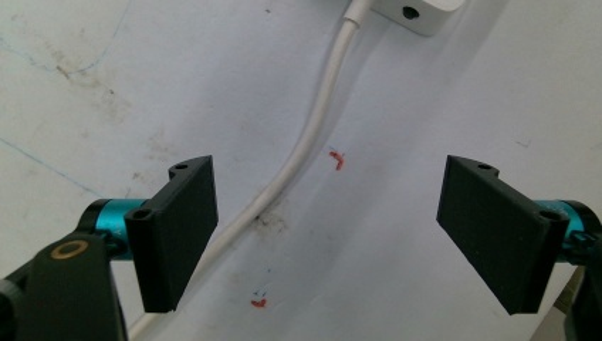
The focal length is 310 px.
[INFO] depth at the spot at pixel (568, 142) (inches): 6.6
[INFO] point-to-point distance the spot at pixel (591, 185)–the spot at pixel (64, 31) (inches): 12.5
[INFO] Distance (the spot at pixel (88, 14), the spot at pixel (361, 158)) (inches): 7.3
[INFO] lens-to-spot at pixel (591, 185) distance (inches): 6.6
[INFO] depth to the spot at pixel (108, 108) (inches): 7.3
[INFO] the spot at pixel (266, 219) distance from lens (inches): 7.2
